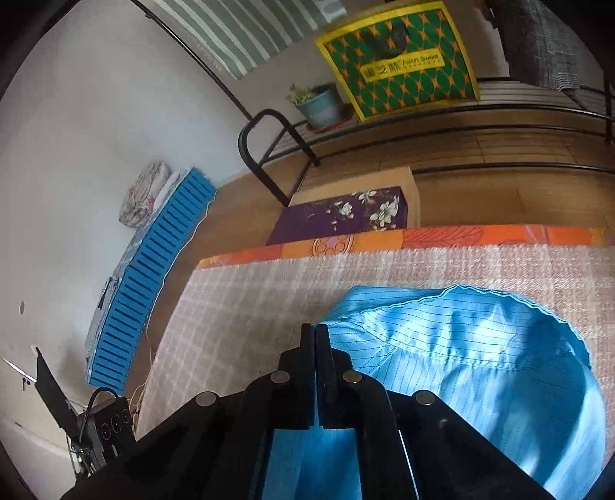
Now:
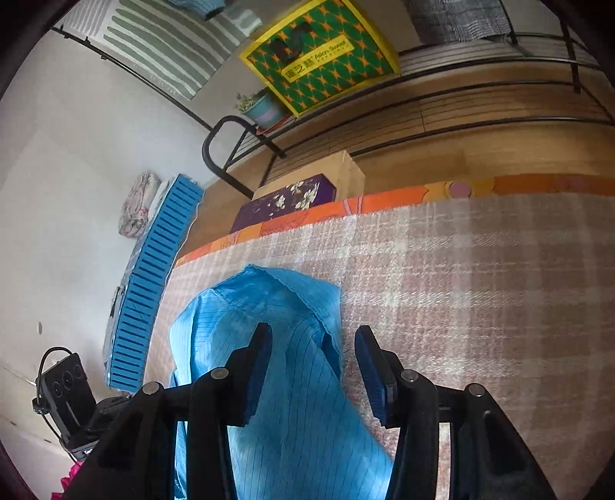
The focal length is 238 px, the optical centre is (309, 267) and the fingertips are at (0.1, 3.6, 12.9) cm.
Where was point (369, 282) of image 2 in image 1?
[575, 317]
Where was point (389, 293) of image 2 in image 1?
[590, 326]
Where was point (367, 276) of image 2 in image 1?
[573, 310]
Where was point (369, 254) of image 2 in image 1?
[570, 288]
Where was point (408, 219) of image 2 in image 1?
[588, 258]
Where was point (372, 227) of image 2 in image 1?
[564, 261]
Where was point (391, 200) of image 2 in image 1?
[572, 237]
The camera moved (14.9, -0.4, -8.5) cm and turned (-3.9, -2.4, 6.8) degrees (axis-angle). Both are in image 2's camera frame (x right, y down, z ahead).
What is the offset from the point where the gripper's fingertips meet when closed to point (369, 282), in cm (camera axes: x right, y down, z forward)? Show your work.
Match in image 1: (575, 317)
Lens distortion: too large to triangulate
Depth by eye ~ 15.3 cm
Right of the camera = (x - centre x) * depth / focal length = (369 - 309) * 15.3 / 238 = 3.9 cm
Down from the camera = (y - centre y) * depth / focal length = (282 - 267) * 15.3 / 238 = 1.0 cm
Offset = (right, down, depth) - fingertips = (3.9, 1.0, 15.3) - (0.1, 3.6, 12.9) = (3.8, -2.6, 2.4) cm
If I closed now, would that point be between the fingertips? no
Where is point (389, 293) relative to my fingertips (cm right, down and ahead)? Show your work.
Match in image 1: (590, 326)
Lens distortion: too large to triangulate
Depth by eye ~ 14.1 cm
Right of the camera ~ 4.9 cm
Down from the camera ~ 1.6 cm
Offset = (right, down, depth) - fingertips = (4.9, 1.6, 14.1) - (0.1, 3.6, 12.9) = (4.8, -2.0, 1.2) cm
If I closed now, would that point be between the fingertips? no
